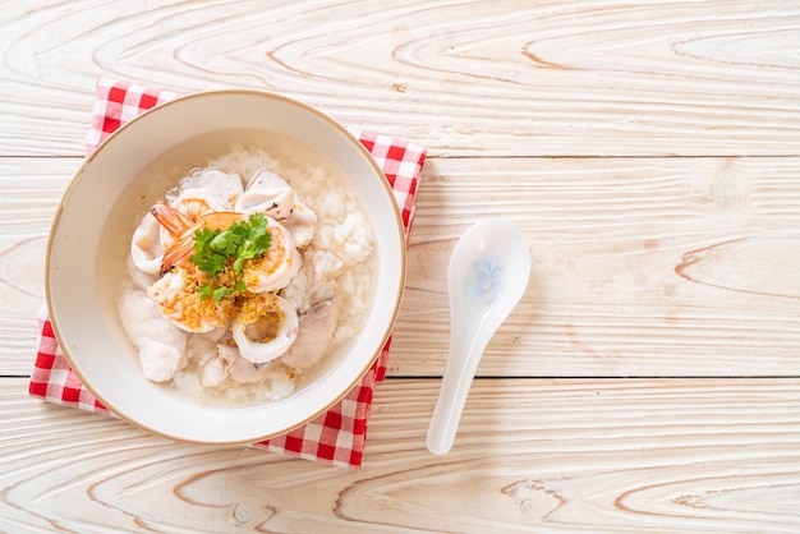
**The white ceramic spoon closer than 120 cm to the lens?**
yes

**Along the viewing direction, how far away is the seafood piece @ 152,336 (centimetres)?**
58.9 cm

**Can you tell how far the shrimp @ 254,268 is from the camera (centimetres)?**
56.2 cm

**Tell me how far it is between the white ceramic bowl @ 107,244 and the shrimp @ 254,268. Give it in centimetres.**
9.0 cm

**How much distance separates the camera from the white ceramic bowl @ 107,244 (centimetres)?**
59.6 cm

**What's the depth to the red and white checkered napkin (centimetres)?**
61.6 cm

